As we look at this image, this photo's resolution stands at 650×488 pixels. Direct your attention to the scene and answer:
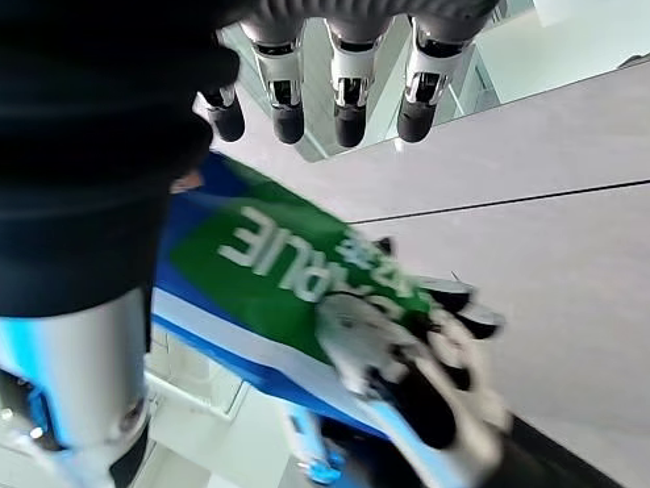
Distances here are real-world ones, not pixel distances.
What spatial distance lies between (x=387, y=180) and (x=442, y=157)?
0.14 m

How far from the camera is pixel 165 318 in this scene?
185mm

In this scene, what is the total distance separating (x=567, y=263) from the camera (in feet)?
2.71

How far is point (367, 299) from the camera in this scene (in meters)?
0.22

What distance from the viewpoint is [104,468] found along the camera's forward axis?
0.12 meters

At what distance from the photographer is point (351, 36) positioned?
0.14 meters

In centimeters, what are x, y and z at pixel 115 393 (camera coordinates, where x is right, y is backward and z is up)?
(-5.4, -10.8, -3.9)

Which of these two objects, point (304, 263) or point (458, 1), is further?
point (304, 263)

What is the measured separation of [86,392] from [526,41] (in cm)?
60.6

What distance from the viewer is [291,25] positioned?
0.423 ft

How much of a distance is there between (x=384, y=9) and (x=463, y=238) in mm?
821

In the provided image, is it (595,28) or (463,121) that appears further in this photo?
(463,121)

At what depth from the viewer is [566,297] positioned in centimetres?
91.4

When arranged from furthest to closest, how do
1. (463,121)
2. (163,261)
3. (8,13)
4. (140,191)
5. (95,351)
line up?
(463,121), (163,261), (95,351), (140,191), (8,13)

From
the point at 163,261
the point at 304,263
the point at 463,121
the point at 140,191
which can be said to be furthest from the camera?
the point at 463,121

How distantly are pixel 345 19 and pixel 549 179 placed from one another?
67.6 cm

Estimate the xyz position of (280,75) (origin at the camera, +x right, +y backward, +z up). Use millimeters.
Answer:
(-17, -155, 64)

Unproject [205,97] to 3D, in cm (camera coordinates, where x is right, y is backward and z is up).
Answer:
(-5.3, -18.4, 6.6)

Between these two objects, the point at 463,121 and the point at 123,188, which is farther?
the point at 463,121

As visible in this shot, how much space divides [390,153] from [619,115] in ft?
1.16

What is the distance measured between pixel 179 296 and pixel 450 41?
145 mm

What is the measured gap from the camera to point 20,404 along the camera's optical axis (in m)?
0.10

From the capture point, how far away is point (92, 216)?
6.1 cm
